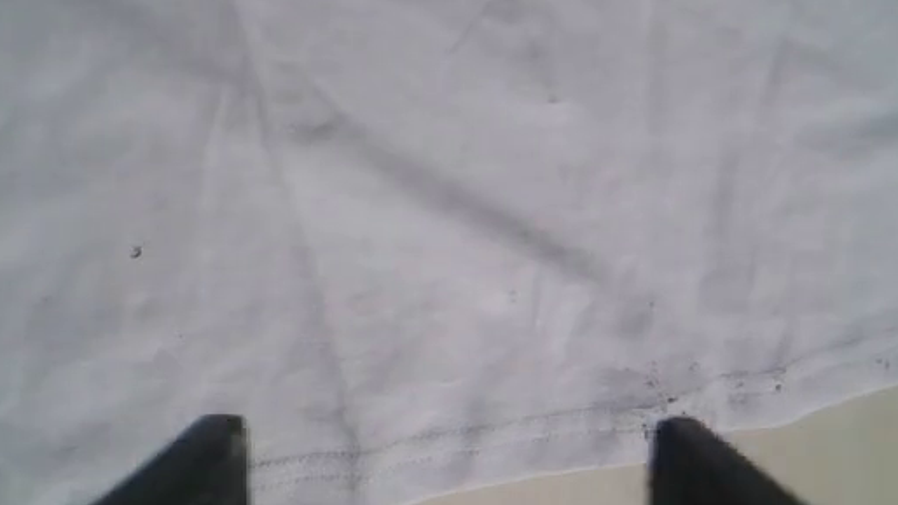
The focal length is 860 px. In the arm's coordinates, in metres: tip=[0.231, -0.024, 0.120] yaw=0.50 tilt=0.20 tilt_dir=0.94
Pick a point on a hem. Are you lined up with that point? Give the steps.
Hem: at (418, 463)
Spot straight below the gripper: (354, 228)
Offset right in the picture ≈ 0.020 m
Offset up in the picture ≈ -0.075 m
Picture right, in the arm's axes = (cos(yaw), sin(yaw)) = (cos(0.50), sin(0.50)) = (0.878, 0.479)
Picture up, in the arm's axes = (-sin(yaw), cos(yaw)) = (-0.479, 0.878)
Move = offset right × picture right + offset up × picture up = 0.020 × (0.878, 0.479) + (-0.075) × (-0.479, 0.878) = (0.053, -0.056) m
Target = tip + move = (0.231, -0.024) + (0.053, -0.056) = (0.284, -0.080) m
Length of the move = √(0.053² + (-0.056)²) = 0.077 m
Lined up (within 0.02 m)? 0.077 ≥ 0.02, so no
